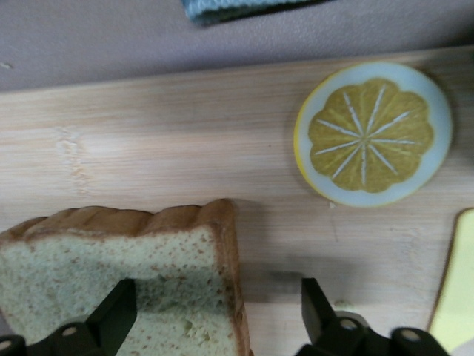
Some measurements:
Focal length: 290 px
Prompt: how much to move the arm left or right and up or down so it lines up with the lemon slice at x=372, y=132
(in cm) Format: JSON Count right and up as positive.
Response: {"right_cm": 6, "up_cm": 8}

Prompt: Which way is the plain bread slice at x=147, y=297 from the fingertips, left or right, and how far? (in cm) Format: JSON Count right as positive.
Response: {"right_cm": -4}

